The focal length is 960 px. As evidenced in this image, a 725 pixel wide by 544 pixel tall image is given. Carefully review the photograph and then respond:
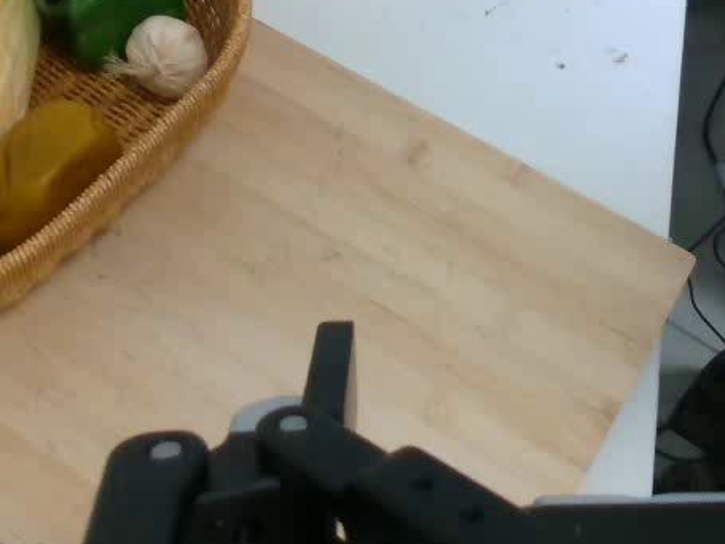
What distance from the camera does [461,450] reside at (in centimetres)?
52.7

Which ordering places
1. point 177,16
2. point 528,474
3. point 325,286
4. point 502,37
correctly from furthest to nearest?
point 502,37 > point 177,16 > point 325,286 > point 528,474

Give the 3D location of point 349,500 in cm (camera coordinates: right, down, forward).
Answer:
(-0.1, 2.8, 11.9)

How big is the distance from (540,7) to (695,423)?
0.586 meters

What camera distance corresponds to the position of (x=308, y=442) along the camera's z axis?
132mm

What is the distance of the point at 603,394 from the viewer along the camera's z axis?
1.806ft

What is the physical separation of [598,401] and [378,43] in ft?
0.979

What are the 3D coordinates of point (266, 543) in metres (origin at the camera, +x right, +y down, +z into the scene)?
(-0.013, 0.037, 0.135)

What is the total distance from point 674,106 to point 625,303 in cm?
17.6

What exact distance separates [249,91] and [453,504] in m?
0.559

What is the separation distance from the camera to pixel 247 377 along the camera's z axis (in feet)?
1.773

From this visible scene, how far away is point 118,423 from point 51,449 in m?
0.034

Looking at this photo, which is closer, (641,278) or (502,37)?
(641,278)

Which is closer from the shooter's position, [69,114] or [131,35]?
[69,114]

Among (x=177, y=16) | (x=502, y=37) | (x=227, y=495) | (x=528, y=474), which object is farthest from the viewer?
(x=502, y=37)

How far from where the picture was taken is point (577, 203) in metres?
0.619

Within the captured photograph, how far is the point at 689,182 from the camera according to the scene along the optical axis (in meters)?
1.414

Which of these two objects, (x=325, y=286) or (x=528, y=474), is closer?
(x=528, y=474)

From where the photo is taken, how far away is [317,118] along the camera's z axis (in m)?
0.636

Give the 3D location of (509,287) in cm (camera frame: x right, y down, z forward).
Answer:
(8.9, 1.0, 58.2)

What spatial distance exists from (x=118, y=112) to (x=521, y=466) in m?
0.330

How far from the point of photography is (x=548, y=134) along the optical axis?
25.66 inches

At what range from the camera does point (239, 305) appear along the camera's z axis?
22.15 inches
